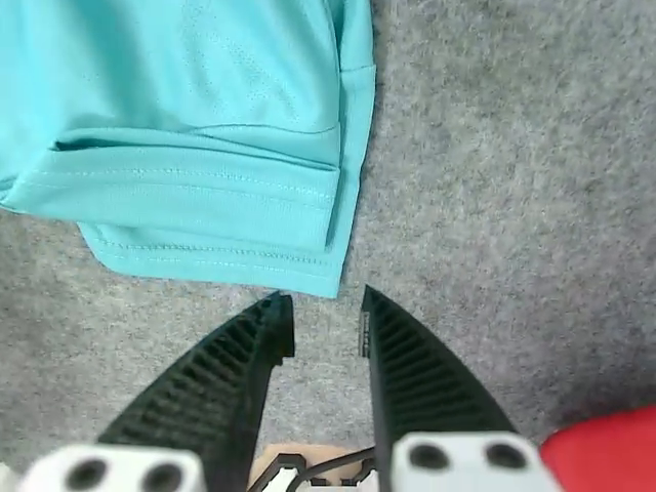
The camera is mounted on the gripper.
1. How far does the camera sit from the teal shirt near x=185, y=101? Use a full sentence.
The distance between the lens and the teal shirt near x=185, y=101 is 17.7 centimeters.
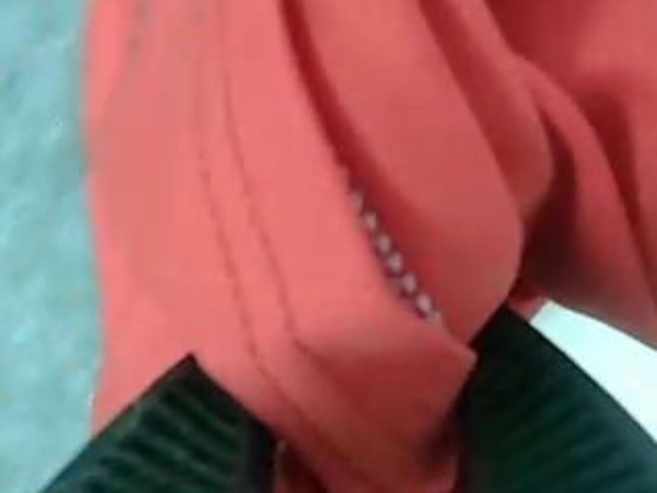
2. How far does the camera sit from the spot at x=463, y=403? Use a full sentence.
The distance between the lens and the spot at x=463, y=403 is 11.1 centimeters.
